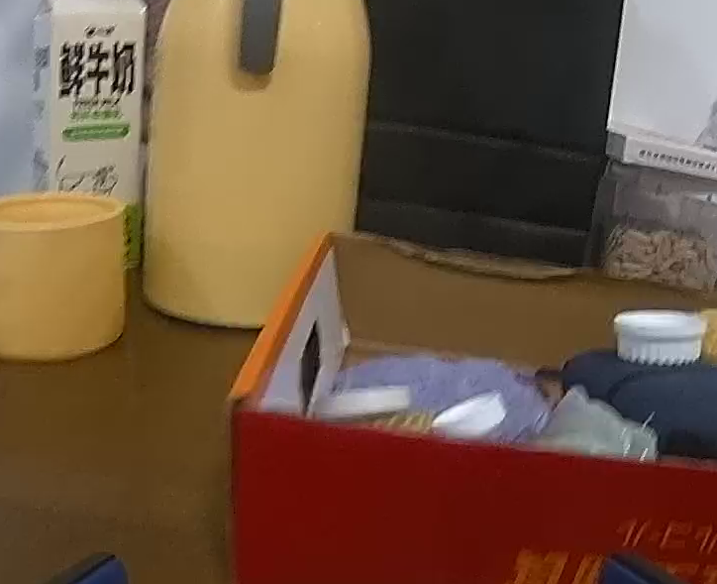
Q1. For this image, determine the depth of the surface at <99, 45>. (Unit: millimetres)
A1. It's roughly 498 mm from the lens.

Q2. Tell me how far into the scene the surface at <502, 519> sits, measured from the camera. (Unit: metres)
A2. Around 0.206 m.

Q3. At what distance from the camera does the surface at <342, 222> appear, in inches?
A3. Roughly 18.7 in.

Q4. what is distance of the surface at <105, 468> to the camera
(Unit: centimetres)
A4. I'd estimate 29.1 cm.

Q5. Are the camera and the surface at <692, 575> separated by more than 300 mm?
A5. Nope

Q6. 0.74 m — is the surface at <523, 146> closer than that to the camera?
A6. Yep

